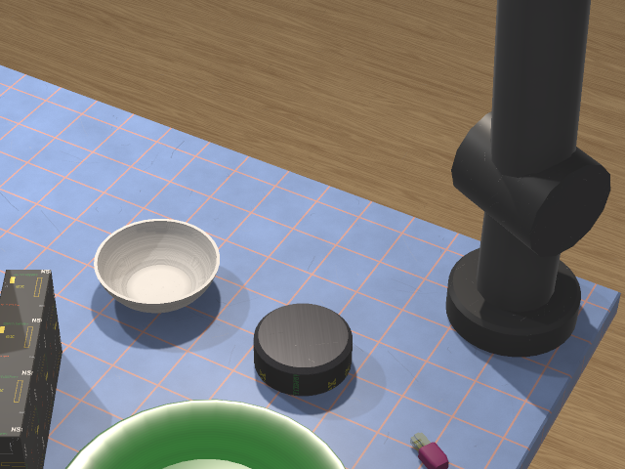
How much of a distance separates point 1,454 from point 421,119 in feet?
6.639

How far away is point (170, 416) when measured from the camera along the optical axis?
1.219 meters

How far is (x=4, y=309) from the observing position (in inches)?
46.92

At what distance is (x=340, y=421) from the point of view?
1.239 metres

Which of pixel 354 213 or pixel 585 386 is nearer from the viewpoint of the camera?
pixel 354 213

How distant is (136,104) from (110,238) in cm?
174.0

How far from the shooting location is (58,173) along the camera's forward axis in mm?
1477

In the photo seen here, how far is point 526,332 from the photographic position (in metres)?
1.275

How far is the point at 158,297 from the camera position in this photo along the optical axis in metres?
1.341

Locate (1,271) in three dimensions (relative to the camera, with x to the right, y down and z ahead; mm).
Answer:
(-288, 34, 1370)

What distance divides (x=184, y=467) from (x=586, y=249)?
167.6 cm

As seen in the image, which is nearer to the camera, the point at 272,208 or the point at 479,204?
the point at 479,204

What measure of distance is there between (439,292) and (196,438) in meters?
0.282

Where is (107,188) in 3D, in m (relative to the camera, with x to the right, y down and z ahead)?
(-0.202, -0.046, 1.461)

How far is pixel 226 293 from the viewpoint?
1352mm

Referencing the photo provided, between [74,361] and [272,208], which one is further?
[272,208]

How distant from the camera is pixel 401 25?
10.800 ft

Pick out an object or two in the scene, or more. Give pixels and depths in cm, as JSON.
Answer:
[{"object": "bowl", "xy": [156, 264], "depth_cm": 137.3}]
